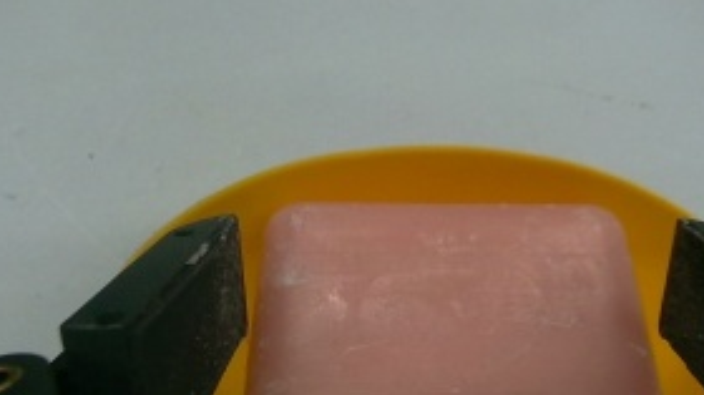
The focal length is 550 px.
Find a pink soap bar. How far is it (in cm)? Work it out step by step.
Position in the image: (438, 393)
Endpoints: (252, 338), (647, 338)
Span in pixels = 647 - 252 = 395 px
Actual span ≈ 6.2 cm
Distance = focal length × actual span / span in pixels = 550 × 6.2 / 395 = 8.6 cm
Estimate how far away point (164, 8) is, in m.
0.220
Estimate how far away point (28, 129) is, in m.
0.188
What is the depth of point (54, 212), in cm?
17.2
